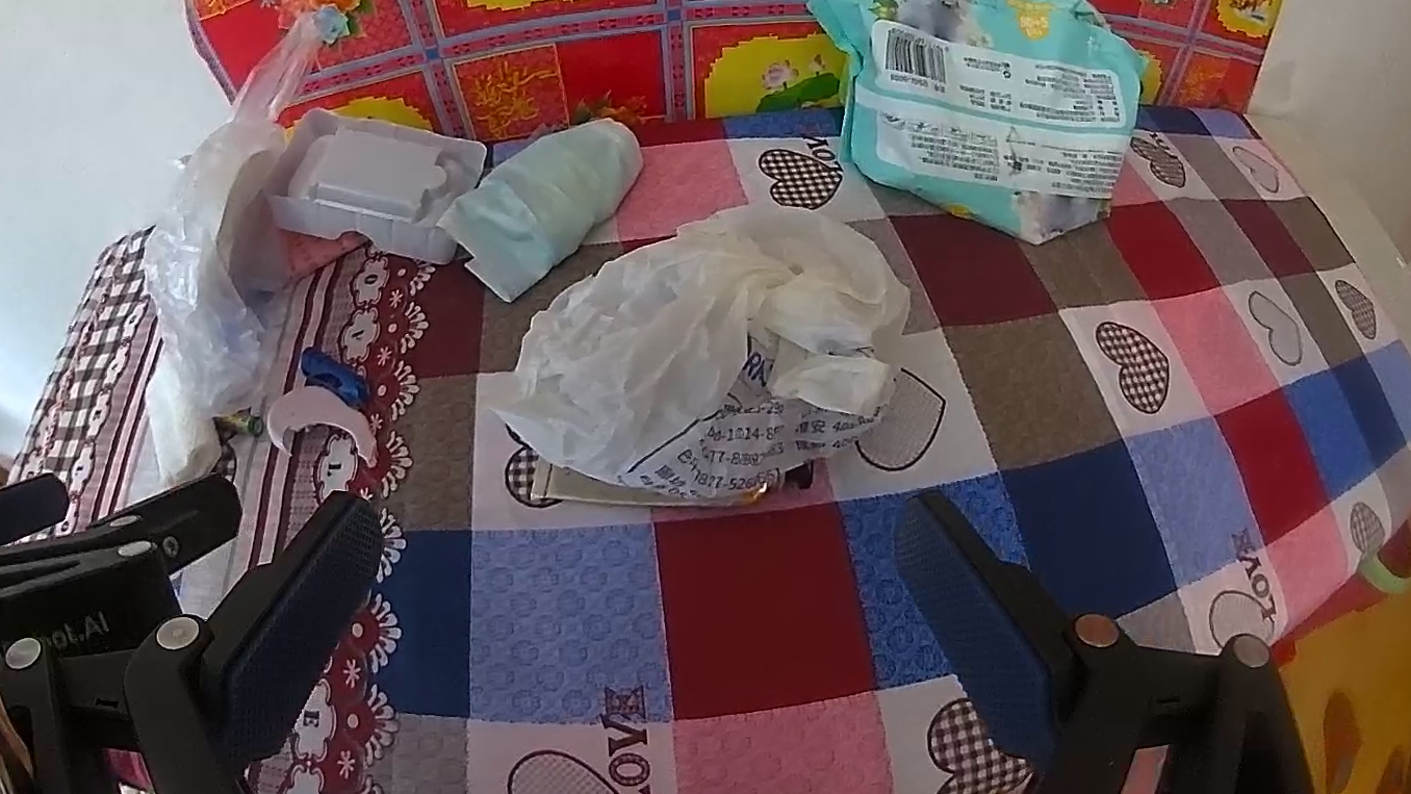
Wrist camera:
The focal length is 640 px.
Would tapping the teal wipes packet near (981, 114) from the left move it closer to the middle of the image?
no

In standard pixel coordinates, does the teal wipes packet near (981, 114) have a larger x-coordinate than the rolled pale-green wad?
yes

